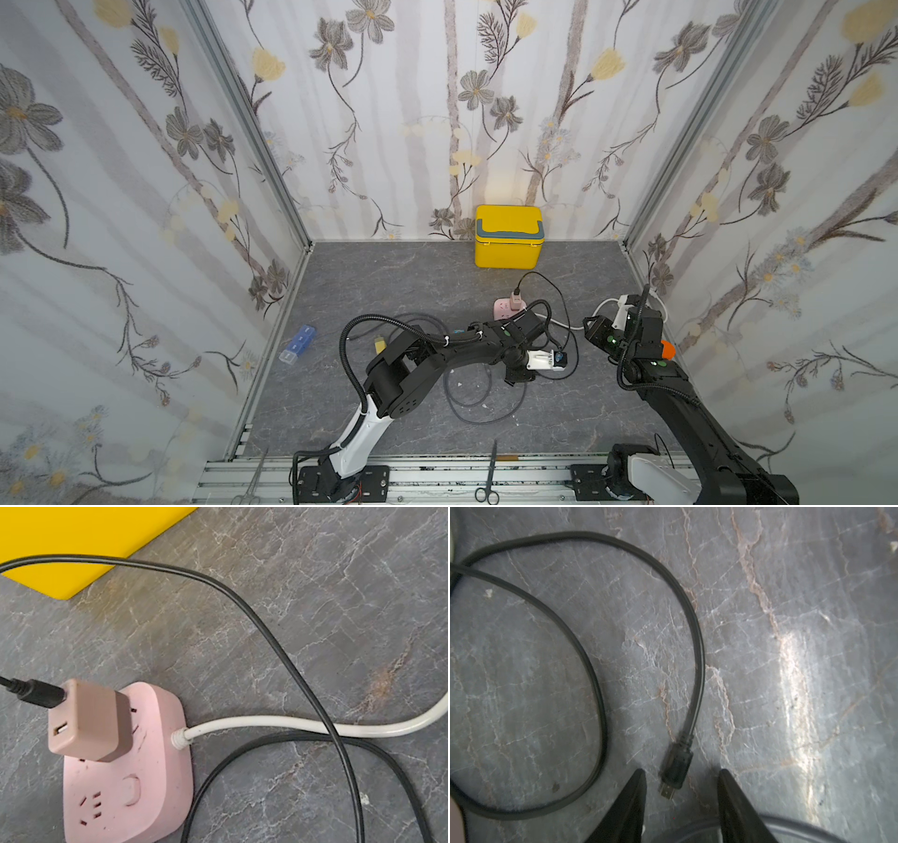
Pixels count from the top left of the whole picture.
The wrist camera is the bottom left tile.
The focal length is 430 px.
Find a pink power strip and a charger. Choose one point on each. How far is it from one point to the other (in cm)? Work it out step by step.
Pink power strip: at (131, 800), depth ≈ 26.8 cm
Charger: at (87, 720), depth ≈ 26.2 cm
Gap in the image plane ≈ 5.3 cm
Depth gap = 26.8 - 26.2 = 0.6 cm
Distance = √(gap in the image plane² + depth gap²) = √(5.3² + 0.6²) = 5.3 cm
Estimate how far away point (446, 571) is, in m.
0.239
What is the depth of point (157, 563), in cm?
38.4
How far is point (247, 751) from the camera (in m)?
0.274
